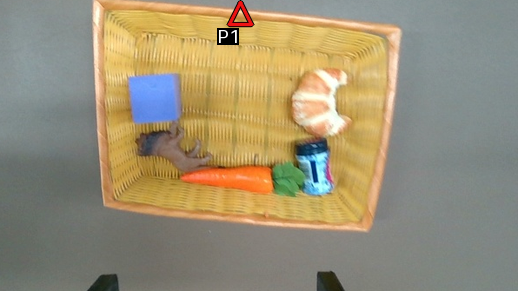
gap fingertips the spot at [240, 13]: 34.7 cm
